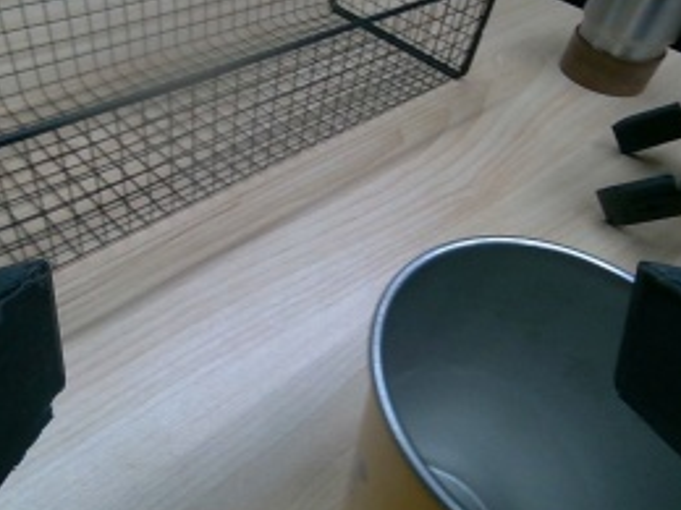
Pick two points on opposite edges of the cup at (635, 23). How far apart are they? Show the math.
True span ≈ 6.6 cm
Edges: (588, 3), (674, 40)
Span in pixels = √((674 - 588)² + (40 - 3)²) = 94 px
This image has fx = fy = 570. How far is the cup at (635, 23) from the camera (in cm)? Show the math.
Depth = focal length × true span / span in pixels = 570 × 6.6 / 94 = 40.0 cm
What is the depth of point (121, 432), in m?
0.22
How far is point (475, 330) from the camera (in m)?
0.17
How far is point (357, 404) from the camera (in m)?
0.24
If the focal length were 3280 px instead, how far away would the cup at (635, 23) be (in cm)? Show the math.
Depth = focal length × true span / span in pixels = 3280 × 6.6 / 94 = 230.3 cm
